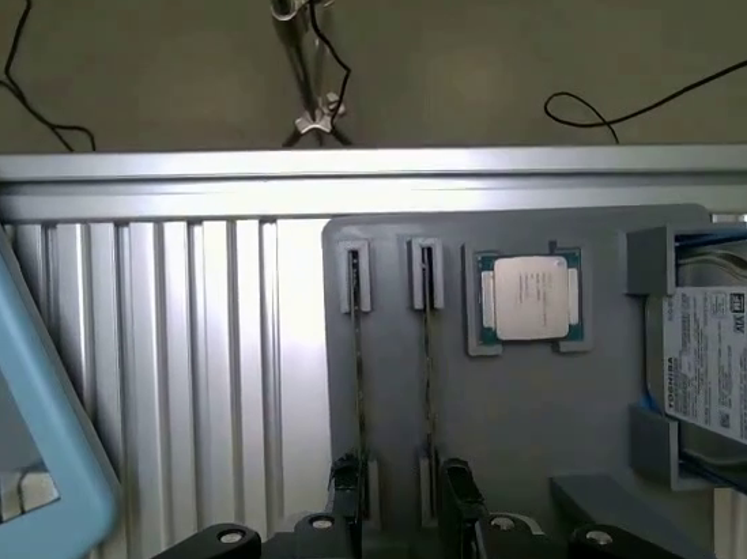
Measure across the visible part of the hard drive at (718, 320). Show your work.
True span ≈ 10.4 cm
Edges: (718, 234), (718, 479)
Apparent span = 479 - 234 = 245 px
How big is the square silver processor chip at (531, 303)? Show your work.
True span ≈ 4.2 cm
Edges: (531, 256), (531, 339)
Apparent span = 339 - 256 = 83 px
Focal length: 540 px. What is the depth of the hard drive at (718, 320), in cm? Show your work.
Distance from the camera = focal length · true span / apparent span = 540 · 10.4 / 245 = 22.9 cm
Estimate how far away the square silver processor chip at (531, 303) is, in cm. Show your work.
Distance from the camera = focal length · true span / apparent span = 540 · 4.2 / 83 = 27.3 cm
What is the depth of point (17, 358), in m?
0.251
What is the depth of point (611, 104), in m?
1.149
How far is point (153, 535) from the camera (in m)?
0.298
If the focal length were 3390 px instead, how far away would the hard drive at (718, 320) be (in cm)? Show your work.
Distance from the camera = focal length · true span / apparent span = 3390 · 10.4 / 245 = 143.9 cm
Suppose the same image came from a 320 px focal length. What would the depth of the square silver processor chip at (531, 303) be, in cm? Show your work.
Distance from the camera = focal length · true span / apparent span = 320 · 4.2 / 83 = 16.2 cm
